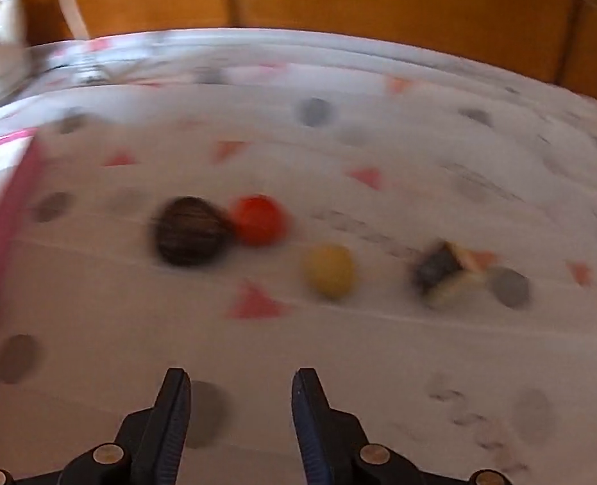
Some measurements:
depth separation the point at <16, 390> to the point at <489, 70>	0.228 m
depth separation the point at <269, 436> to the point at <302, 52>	0.227 m
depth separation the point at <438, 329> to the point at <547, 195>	0.072 m
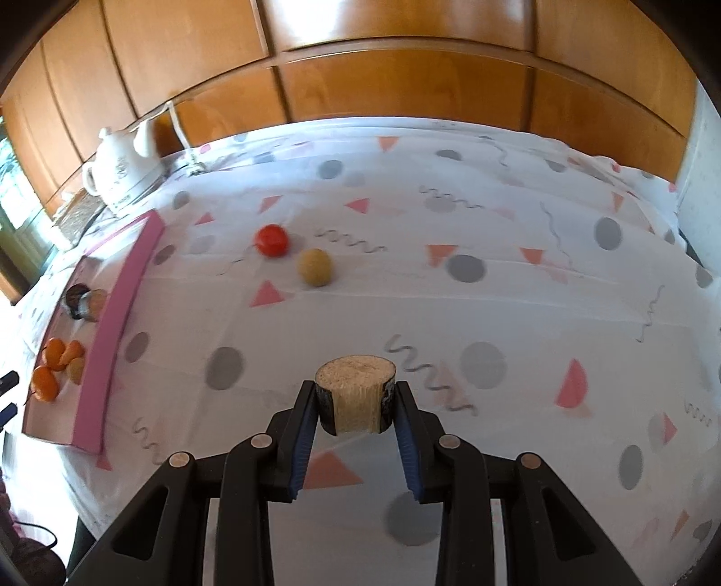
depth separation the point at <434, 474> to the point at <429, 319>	0.107 m
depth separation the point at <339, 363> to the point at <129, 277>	0.098 m
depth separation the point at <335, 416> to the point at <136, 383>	0.059 m
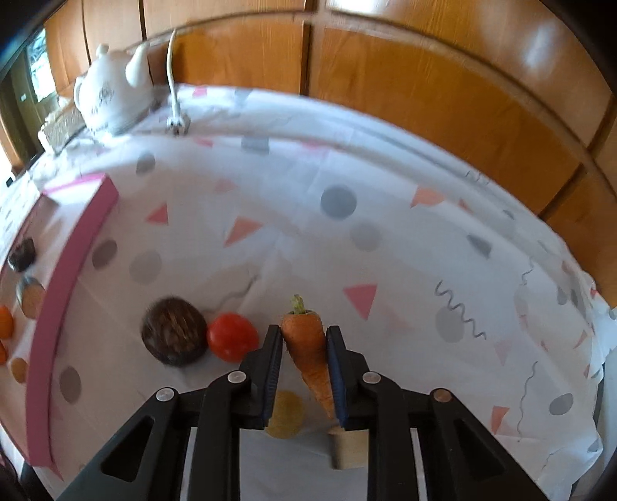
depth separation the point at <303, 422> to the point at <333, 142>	0.112 m
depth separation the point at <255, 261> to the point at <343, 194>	0.026 m
